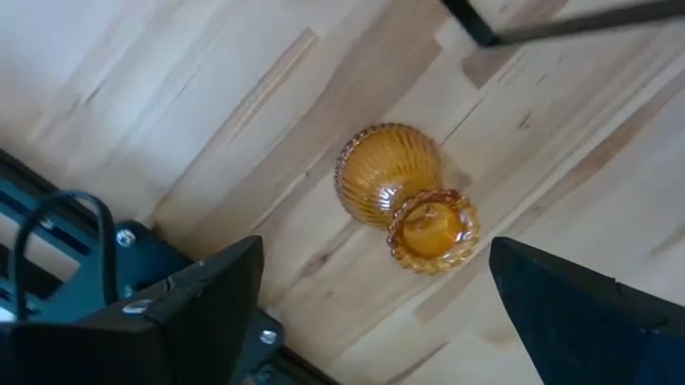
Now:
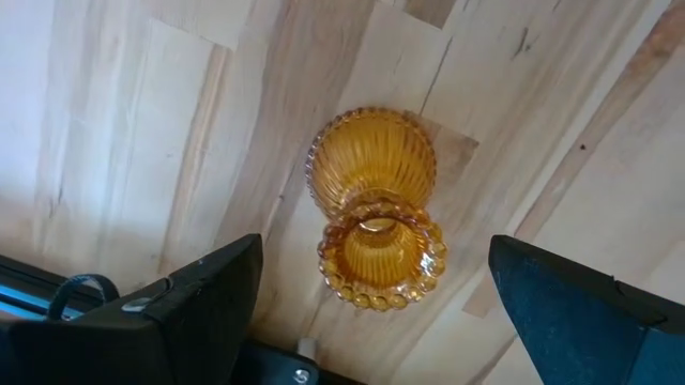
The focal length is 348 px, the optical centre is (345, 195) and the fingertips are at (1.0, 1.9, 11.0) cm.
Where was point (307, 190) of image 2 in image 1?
[332, 174]
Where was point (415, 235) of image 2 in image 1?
[456, 218]
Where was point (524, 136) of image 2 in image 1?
[504, 187]
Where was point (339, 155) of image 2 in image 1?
[376, 154]
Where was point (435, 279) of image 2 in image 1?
[471, 247]
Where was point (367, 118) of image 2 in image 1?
[404, 132]
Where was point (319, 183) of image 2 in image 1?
[349, 172]
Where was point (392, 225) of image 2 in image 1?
[437, 211]
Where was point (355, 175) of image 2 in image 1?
[391, 173]
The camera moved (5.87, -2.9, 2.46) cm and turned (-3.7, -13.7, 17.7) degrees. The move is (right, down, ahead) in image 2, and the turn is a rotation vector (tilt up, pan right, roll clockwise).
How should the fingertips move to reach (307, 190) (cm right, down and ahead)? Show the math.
Same point in image 1: (332, 174)
Lens distortion: small
With the camera's turn undone = (332, 174) rotated by (3.7, 13.7, -17.7) degrees = (406, 143)
Disparity in x = 406 - 307 = 99 px
Pixels from centre = 406 - 345 = 61 px
Depth = (focal length * move right - pixels from centre * move ahead) / disparity = (348 * 5.87 - 61 * 2.46) / 99 = (2042.76 - 150.06) / 99 = 1892.7 / 99 = 19.1 cm
Right of the camera = (x - centre x) * depth / focal length = (307 - 345) * 19.1 / 348 = -2.1 cm
Down from the camera = (y - centre y) * depth / focal length = (190 - 195) * 19.1 / 348 = -0.3 cm
From the fingertips = (right, down, depth) - fingertips = (-2.1, -0.3, 19.1) - (1.0, 1.9, 11.0) = (-3.1, -2.2, 8.1) cm
Would the fingertips close on that exact spot? no
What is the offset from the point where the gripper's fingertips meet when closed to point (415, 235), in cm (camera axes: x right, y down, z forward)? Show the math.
Same point in image 1: (456, 218)
Lens distortion: small
With the camera's turn undone = (456, 218) rotated by (3.7, 13.7, -17.7) degrees = (555, 144)
Disparity in x = 555 - 415 = 140 px
Pixels from centre = 555 - 345 = 210 px
Depth = (focal length * move right - pixels from centre * move ahead) / disparity = (348 * 5.87 - 210 * 2.46) / 140 = (2042.76 - 516.6) / 140 = 1526.16 / 140 = 10.9 cm
Right of the camera = (x - centre x) * depth / focal length = (415 - 345) * 10.9 / 348 = 2.2 cm
Down from the camera = (y - centre y) * depth / focal length = (235 - 195) * 10.9 / 348 = 1.3 cm
From the fingertips = (right, down, depth) - fingertips = (2.2, 1.3, 10.9) - (1.0, 1.9, 11.0) = (1.2, -0.6, -0.1) cm
Would the fingertips close on that exact spot? yes
